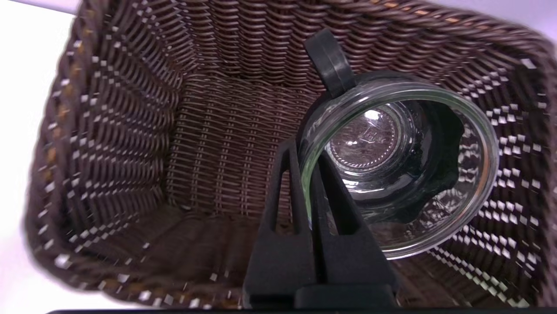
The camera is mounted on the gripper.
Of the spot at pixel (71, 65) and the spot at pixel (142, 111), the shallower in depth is the spot at pixel (71, 65).
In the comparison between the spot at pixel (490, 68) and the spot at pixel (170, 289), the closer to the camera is the spot at pixel (170, 289).
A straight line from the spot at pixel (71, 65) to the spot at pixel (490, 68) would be 26.9 cm long.
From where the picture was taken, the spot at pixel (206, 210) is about 24.1 cm away.
